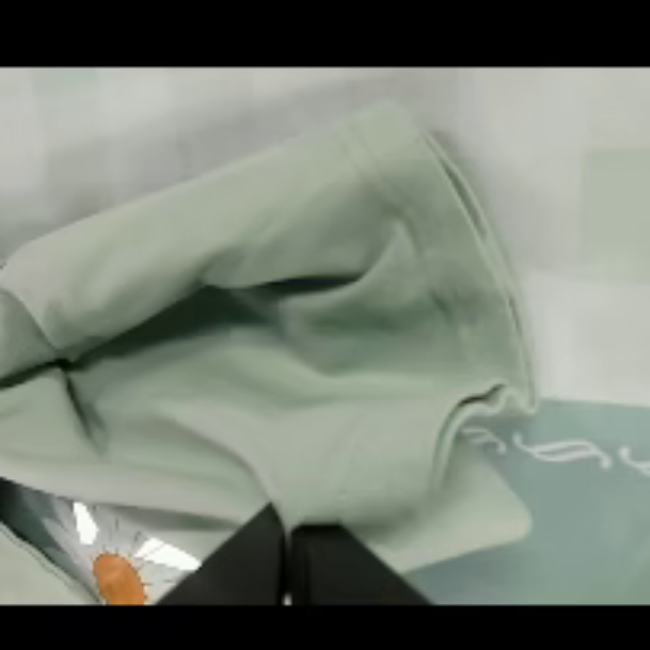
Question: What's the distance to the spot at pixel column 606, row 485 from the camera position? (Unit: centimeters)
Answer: Approx. 26cm.

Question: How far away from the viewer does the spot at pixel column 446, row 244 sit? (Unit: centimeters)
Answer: Approx. 26cm.

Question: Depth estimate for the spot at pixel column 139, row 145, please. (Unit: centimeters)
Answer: Approx. 32cm.

